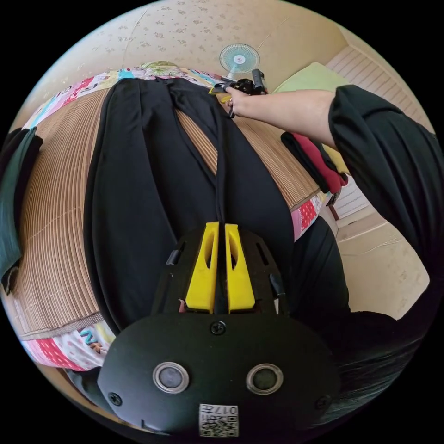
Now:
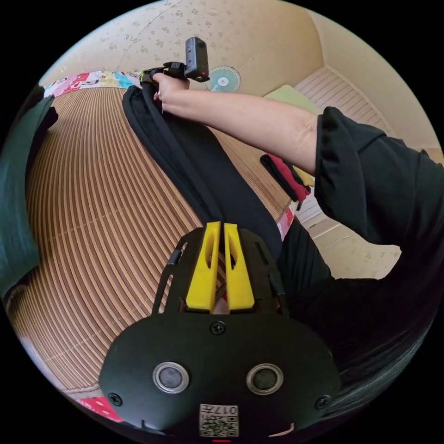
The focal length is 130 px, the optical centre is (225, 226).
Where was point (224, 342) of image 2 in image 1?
on the gripper
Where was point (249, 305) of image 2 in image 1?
on the gripper
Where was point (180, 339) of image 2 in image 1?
on the gripper
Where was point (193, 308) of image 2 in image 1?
on the gripper
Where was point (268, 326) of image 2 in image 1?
on the gripper
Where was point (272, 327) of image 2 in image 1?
on the gripper
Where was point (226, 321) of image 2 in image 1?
on the gripper
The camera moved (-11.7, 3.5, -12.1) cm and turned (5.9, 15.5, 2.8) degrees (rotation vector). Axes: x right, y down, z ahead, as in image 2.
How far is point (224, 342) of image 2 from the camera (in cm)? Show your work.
Same point in image 1: it moves with the camera, so can't triangulate
Depth ~ 4.1 cm
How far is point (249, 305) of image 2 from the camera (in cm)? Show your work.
Same point in image 1: it moves with the camera, so can't triangulate
Depth ~ 6.1 cm
